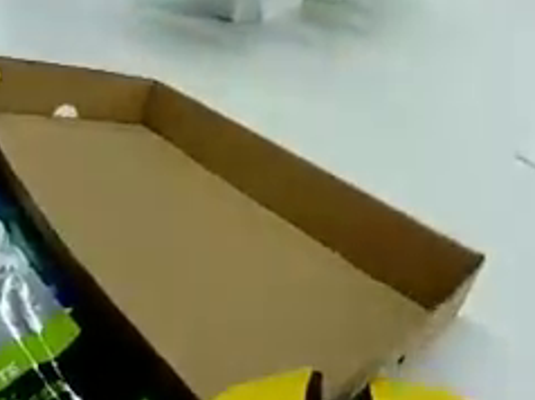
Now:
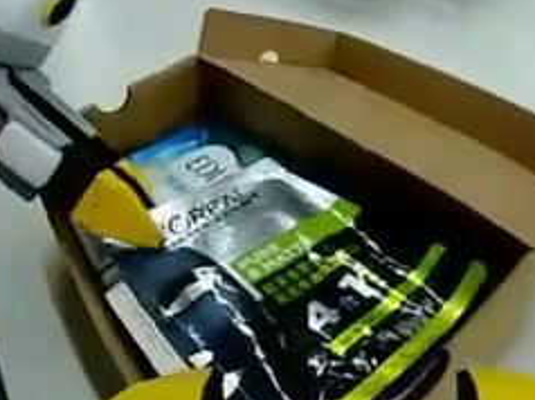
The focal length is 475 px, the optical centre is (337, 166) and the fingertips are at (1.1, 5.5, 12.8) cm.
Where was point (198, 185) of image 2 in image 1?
out of view
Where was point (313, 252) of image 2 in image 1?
[16, 387]
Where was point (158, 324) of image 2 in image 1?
out of view
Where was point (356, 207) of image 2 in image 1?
[76, 329]
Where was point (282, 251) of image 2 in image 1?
out of view
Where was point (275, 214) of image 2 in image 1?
out of view
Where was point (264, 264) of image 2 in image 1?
out of view
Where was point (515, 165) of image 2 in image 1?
[334, 256]
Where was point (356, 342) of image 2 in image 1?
out of view
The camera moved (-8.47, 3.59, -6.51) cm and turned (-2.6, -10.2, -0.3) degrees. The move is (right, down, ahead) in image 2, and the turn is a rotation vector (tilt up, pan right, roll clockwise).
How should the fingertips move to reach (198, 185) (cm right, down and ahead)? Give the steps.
Same point in image 1: out of view, so can't triangulate
Depth ≈ 30.6 cm
Right of the camera ≈ -9.2 cm
Down from the camera ≈ 1.2 cm
Offset = (right, down, depth) - fingertips = (-9.2, 1.2, 30.6) - (1.1, 5.5, 12.8) = (-10.3, -4.3, 17.8) cm
Would closing now pinch that exact spot? no
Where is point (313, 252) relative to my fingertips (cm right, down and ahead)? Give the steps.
Same point in image 1: (16, 387)
Lens distortion: too large to triangulate
Depth ≈ 22.3 cm
Right of the camera = (x - centre x) × depth / focal length = (313 - 337) × 22.3 / 475 = -1.1 cm
Down from the camera = (y - centre y) × depth / focal length = (252 - 166) × 22.3 / 475 = 4.0 cm
Offset = (right, down, depth) - fingertips = (-1.1, 4.0, 22.3) - (1.1, 5.5, 12.8) = (-2.2, -1.5, 9.5) cm
Would closing now pinch that exact spot? no
